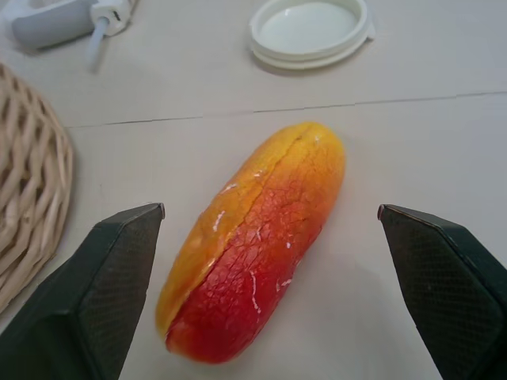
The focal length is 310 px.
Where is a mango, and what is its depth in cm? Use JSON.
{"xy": [258, 237], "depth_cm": 11.1}
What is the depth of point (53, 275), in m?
0.060
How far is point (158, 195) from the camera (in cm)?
18.4
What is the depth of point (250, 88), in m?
0.218
